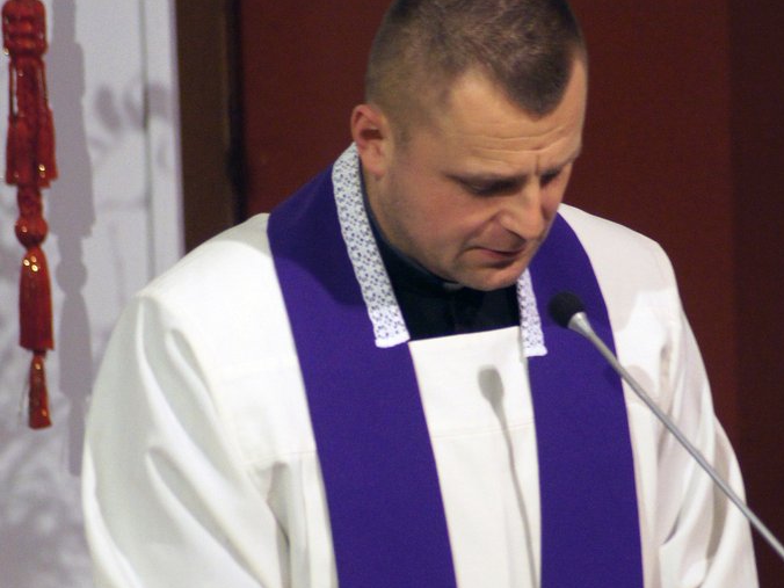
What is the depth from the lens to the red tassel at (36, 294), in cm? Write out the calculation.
Edges: (33, 248), (36, 353)
Actual size parallel to the image plane: about 9.8 cm
Apparent size = sqrt((36 - 33)^2 + (353 - 248)^2) = 105 px
Focal length: about 6670 px
Distance from the camera = focal length * actual size / apparent size = 6670 * 9.8 / 105 = 622.5 cm
